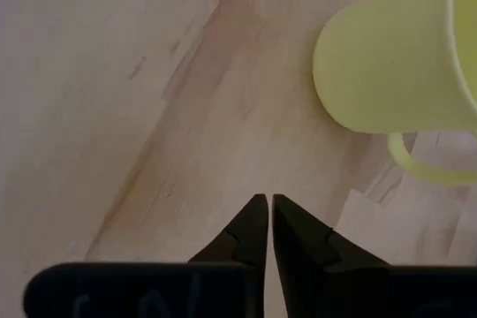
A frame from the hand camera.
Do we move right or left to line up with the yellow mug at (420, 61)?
right
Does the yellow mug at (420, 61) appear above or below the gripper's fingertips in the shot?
Above.
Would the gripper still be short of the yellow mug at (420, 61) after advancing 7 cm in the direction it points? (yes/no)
No.
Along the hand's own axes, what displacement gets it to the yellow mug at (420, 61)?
Right: 6.2 cm, up: 5.4 cm, forward: 3.0 cm.
